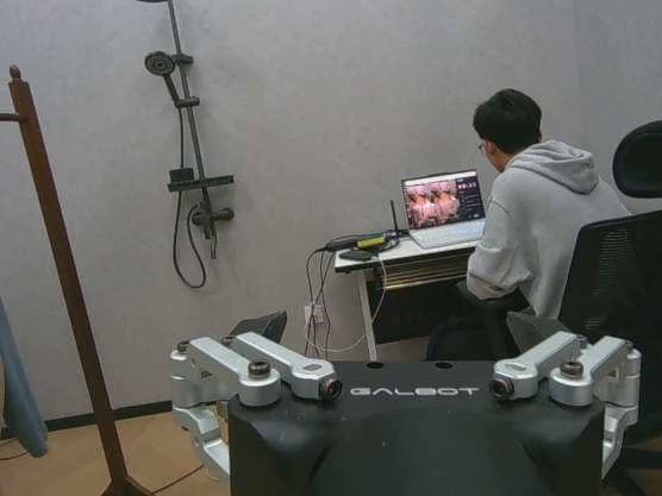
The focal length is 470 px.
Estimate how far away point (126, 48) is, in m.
2.118
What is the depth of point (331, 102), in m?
2.199
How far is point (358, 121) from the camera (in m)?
2.218
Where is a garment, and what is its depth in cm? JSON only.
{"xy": [549, 193], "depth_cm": 122.0}
